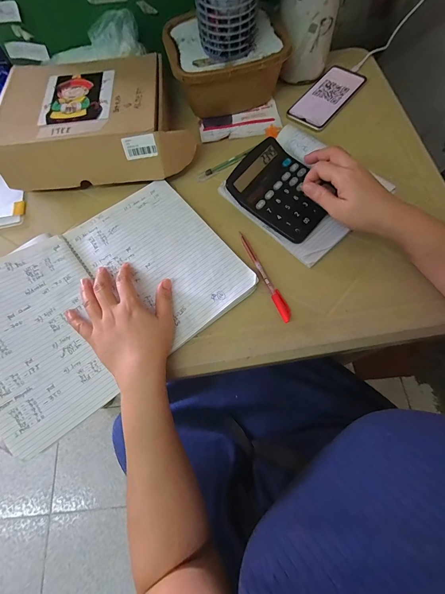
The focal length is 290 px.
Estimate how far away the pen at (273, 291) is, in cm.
41.2
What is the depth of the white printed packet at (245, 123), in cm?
53.2
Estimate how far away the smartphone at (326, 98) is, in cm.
52.6
